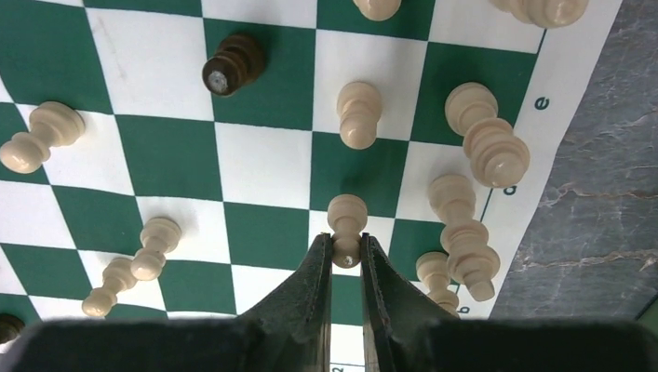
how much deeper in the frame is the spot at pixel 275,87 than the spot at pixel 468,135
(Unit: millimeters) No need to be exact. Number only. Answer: 30
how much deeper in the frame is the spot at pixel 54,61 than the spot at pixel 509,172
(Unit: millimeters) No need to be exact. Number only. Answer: 44
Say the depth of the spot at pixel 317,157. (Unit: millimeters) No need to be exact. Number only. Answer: 159
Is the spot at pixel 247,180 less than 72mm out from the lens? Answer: No.
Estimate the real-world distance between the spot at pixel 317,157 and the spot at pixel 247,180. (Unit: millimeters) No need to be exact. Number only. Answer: 32
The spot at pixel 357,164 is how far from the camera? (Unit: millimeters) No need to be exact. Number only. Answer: 159
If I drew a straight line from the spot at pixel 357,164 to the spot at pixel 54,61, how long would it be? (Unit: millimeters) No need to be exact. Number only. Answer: 114
